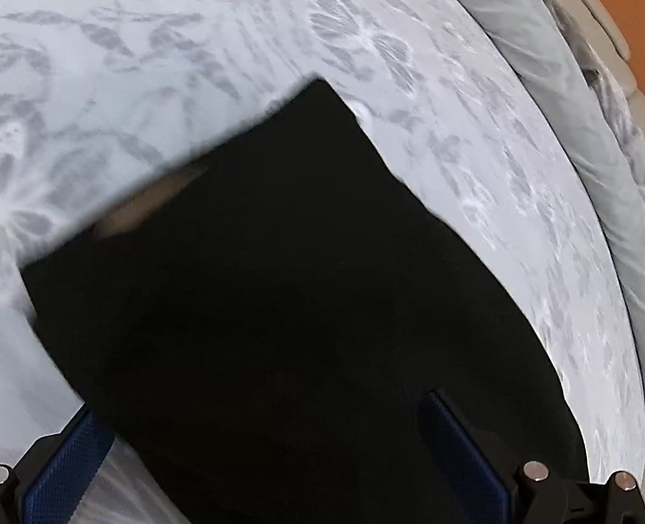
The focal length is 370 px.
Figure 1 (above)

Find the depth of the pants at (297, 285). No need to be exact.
About 6 inches
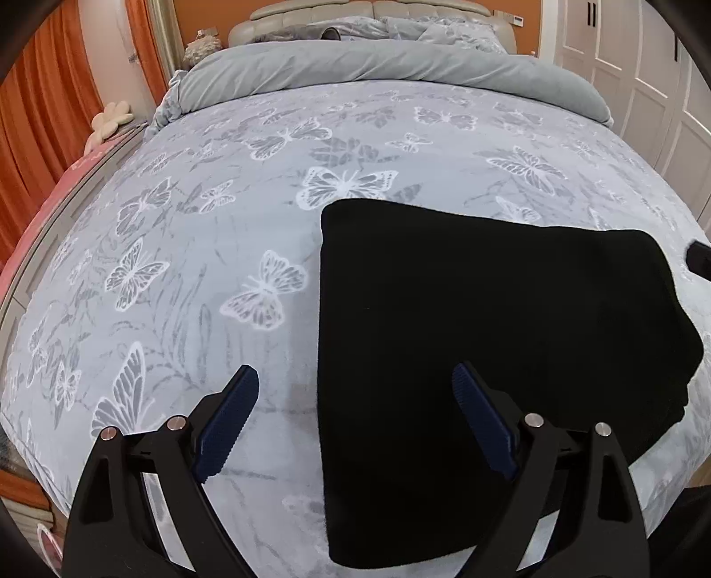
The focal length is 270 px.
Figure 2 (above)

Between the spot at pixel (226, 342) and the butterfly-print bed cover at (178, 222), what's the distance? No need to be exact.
About 8 inches
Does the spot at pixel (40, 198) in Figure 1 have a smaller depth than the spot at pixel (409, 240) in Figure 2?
Yes
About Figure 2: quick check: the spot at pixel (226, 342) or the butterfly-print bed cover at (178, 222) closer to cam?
The spot at pixel (226, 342)
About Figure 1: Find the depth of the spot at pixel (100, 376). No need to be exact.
About 4 inches
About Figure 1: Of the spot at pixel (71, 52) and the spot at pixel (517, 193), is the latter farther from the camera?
Yes
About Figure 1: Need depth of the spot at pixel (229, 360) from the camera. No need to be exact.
About 5 inches
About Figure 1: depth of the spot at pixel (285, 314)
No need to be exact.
About 6 inches
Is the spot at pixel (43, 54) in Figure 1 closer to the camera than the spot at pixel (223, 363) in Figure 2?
Yes
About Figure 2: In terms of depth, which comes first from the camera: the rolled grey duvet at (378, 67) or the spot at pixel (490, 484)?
The spot at pixel (490, 484)
